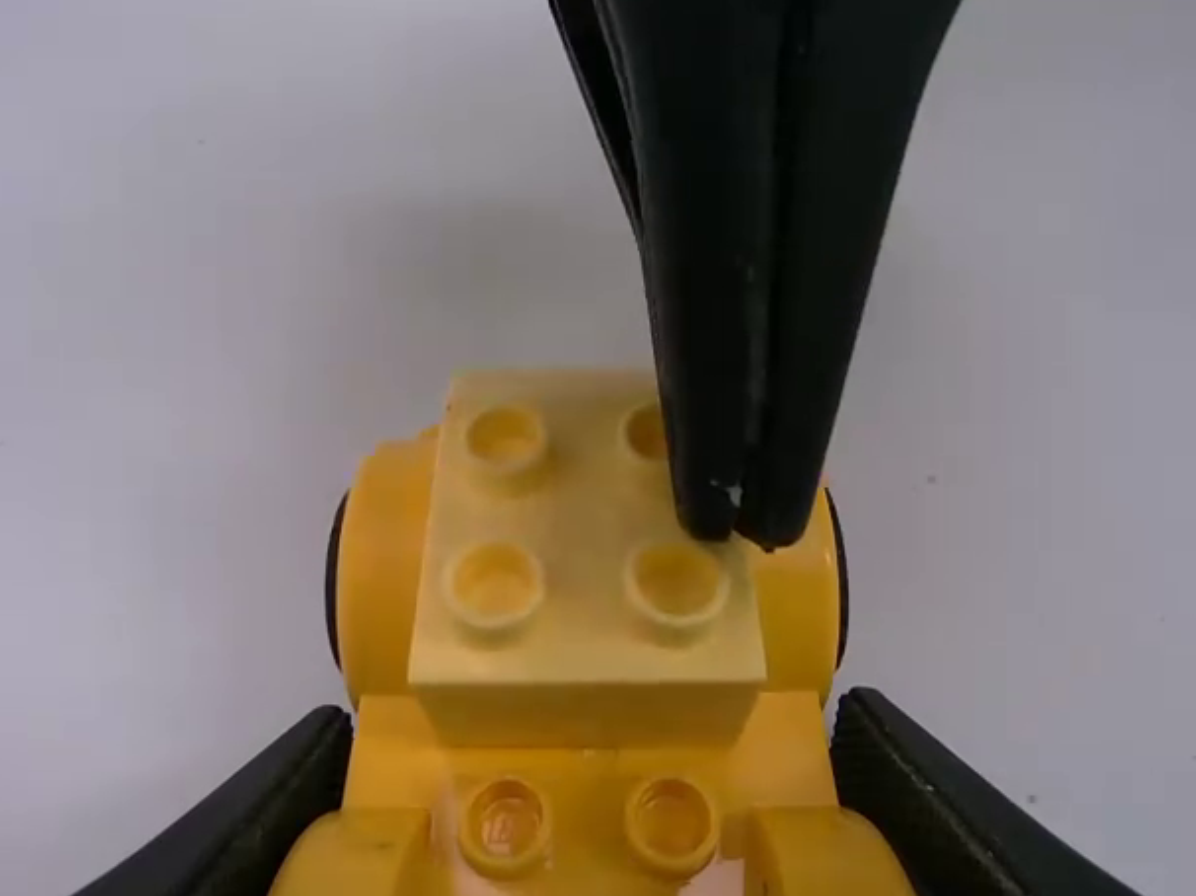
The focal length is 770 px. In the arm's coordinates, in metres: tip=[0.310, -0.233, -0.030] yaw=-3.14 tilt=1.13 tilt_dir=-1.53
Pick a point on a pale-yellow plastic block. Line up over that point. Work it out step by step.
Pale-yellow plastic block: at (575, 624)
Spot straight below the gripper: (585, 742)
Gap right in the image ≈ 0.002 m
Gap up in the image ≈ -0.001 m
Image right, in the arm's axes = (cos(yaw), sin(yaw)) = (cos(-3.14), sin(-3.14)) = (-1.000, -0.002)
Image up, in the arm's axes = (-sin(yaw), cos(yaw)) = (0.002, -1.000)
Move = gap right × image right + gap up × image up = 0.002 × (-1.000, -0.002) + (-0.001) × (0.002, -1.000) = (-0.002, 0.001) m
New position = tip + move = (0.310, -0.233) + (-0.002, 0.001) = (0.308, -0.232) m
Distance to move = √((-0.002)² + 0.001²) = 0.002 m
Lined up to begin with (within 0.02 m)? 0.002 < 0.02, so yes
